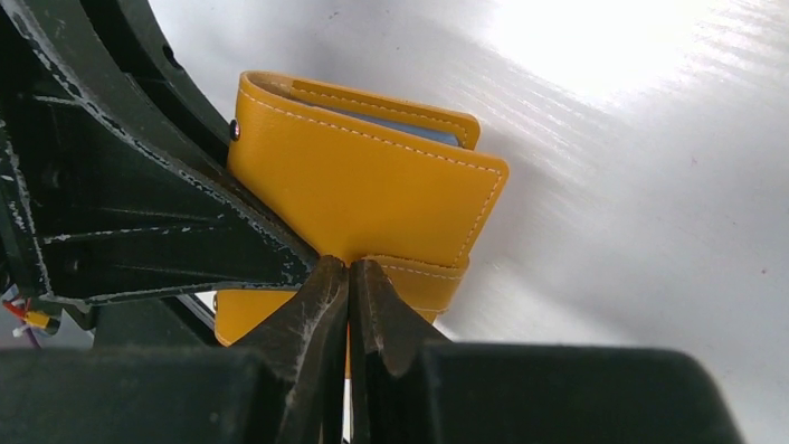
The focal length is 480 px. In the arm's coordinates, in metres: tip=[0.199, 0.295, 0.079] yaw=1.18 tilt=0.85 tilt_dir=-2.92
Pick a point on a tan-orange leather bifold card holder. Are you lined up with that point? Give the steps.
Tan-orange leather bifold card holder: at (359, 161)
Spot straight below the gripper: (356, 265)
Error right in the picture: about 0.005 m
Error up in the picture: about 0.035 m
Picture right, in the arm's axes = (cos(yaw), sin(yaw)) = (cos(1.18), sin(1.18)) = (0.381, 0.925)
Picture up, in the arm's axes = (-sin(yaw), cos(yaw)) = (-0.925, 0.381)
Move = error right * picture right + error up * picture up = 0.005 * (0.381, 0.925) + 0.035 * (-0.925, 0.381) = (-0.030, 0.018) m
Target = tip + move = (0.199, 0.295) + (-0.030, 0.018) = (0.169, 0.313) m
Distance to move = sqrt((-0.030)^2 + 0.018^2) = 0.035 m
Lined up (within 0.02 m)? 0.035 >= 0.02, so no
